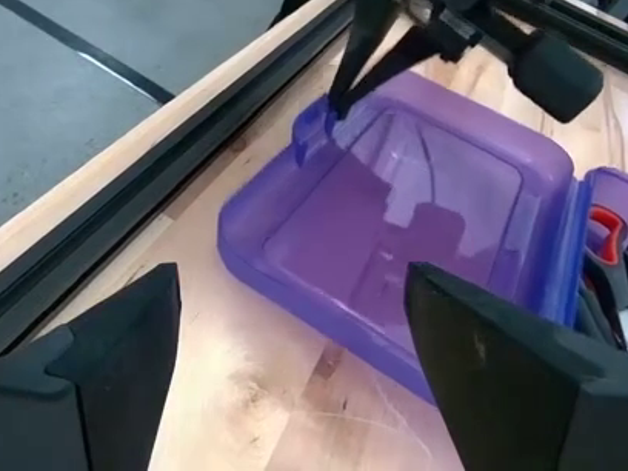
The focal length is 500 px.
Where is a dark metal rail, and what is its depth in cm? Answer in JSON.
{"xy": [143, 179], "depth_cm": 22.8}
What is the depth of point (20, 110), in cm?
142.4
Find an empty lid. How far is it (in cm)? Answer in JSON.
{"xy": [404, 227], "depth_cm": 26.9}
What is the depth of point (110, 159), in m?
0.246
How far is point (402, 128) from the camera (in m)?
0.323
